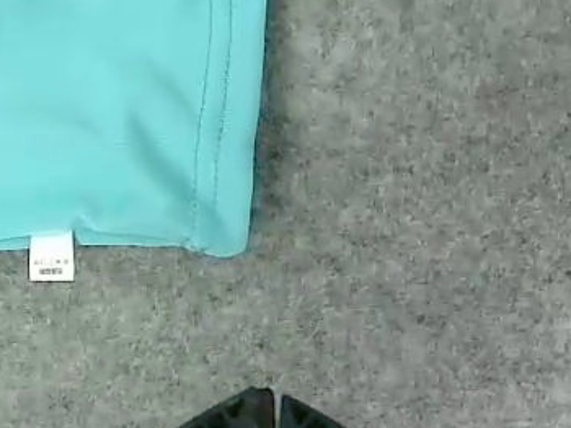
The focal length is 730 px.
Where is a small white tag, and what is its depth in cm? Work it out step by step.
Position in the image: (51, 258)
Edge pixels: (51, 234), (51, 281)
Size in the image = 281 - 234 = 47 px
Actual size ≈ 1.7 cm
Distance from the camera = focal length × actual size / size in the image = 730 × 1.7 / 47 = 26.4 cm
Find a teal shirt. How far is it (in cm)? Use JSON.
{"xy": [0, 95], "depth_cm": 22.9}
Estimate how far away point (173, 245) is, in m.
0.249
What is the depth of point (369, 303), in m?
0.260
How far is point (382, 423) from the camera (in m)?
0.272
